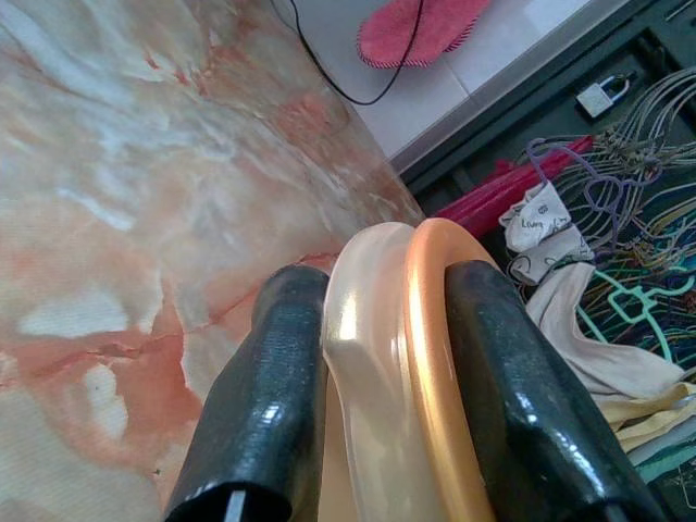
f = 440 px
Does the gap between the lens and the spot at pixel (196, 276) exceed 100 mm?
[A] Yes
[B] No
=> A
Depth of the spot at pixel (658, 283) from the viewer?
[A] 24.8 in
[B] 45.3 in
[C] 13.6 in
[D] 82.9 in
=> A
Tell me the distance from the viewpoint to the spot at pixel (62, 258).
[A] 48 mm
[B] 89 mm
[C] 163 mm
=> C
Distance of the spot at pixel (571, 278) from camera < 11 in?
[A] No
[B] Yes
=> A
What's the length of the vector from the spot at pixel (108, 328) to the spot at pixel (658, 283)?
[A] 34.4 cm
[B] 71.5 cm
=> B
